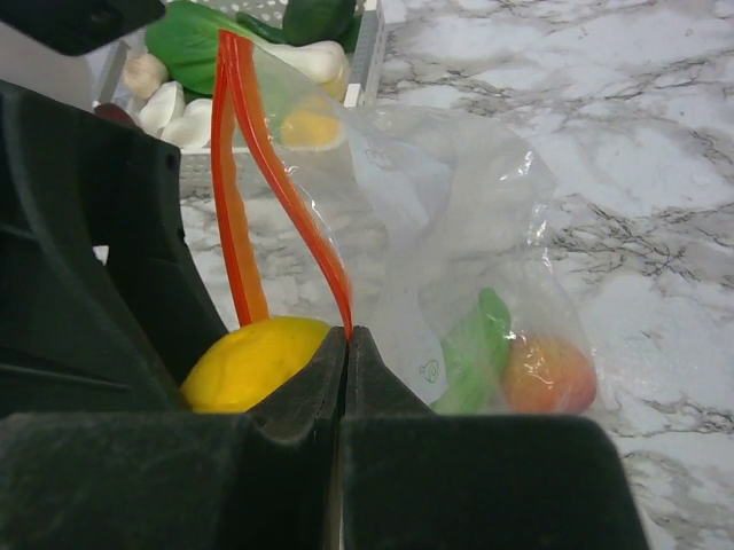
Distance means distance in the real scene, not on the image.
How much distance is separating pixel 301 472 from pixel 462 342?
0.874 feet

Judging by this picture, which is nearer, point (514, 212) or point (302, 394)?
point (302, 394)

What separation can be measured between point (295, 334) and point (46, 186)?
85mm

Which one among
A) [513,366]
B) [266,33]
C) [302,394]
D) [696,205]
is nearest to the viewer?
[302,394]

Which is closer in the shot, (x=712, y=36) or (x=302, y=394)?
(x=302, y=394)

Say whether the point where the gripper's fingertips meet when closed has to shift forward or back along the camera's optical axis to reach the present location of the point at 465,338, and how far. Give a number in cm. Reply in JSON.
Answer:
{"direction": "forward", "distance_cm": 15.9}

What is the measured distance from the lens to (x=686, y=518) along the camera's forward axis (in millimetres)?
297

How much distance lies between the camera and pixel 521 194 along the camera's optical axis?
1.273 ft

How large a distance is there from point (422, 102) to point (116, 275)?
1.175ft

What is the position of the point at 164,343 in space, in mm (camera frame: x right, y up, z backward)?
(-85, -27, -185)

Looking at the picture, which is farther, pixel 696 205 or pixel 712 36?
pixel 712 36

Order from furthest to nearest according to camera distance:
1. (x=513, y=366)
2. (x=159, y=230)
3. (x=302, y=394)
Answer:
(x=513, y=366) > (x=159, y=230) > (x=302, y=394)

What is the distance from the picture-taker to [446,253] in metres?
0.35

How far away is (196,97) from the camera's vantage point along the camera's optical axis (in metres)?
0.49

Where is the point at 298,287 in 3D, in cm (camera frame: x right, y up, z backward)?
(-6.8, -0.9, -42.8)

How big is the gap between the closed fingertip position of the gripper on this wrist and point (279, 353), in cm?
2.5

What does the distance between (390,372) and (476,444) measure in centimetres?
7.0

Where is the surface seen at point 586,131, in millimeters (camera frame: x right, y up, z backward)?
(193, 130, -397)

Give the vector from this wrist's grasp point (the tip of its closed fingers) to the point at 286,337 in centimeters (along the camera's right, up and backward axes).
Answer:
(-2.3, -0.1, -0.6)

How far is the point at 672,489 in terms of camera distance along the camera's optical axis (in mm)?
304

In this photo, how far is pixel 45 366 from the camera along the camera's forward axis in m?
0.13

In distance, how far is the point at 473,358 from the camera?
30.2cm

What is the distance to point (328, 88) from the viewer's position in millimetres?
437

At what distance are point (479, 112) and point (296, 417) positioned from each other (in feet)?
1.37

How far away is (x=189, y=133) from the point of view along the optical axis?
0.44 m

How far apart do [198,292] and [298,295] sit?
239 millimetres

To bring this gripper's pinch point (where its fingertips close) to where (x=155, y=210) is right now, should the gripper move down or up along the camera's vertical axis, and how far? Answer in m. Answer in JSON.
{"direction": "up", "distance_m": 0.047}
